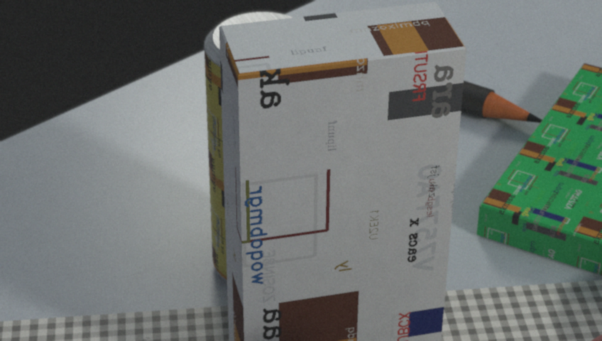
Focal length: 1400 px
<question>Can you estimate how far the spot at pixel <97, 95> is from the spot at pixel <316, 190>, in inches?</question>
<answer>around 57.6 inches</answer>
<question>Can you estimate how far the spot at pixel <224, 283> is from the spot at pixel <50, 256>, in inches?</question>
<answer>around 3.7 inches</answer>
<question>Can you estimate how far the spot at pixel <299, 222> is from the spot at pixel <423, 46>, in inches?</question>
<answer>around 3.6 inches</answer>
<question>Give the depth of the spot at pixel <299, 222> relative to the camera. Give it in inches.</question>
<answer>around 22.8 inches</answer>
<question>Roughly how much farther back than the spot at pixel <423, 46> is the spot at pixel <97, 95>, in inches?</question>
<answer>around 57.2 inches</answer>
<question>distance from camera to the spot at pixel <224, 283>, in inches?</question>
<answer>around 27.7 inches</answer>
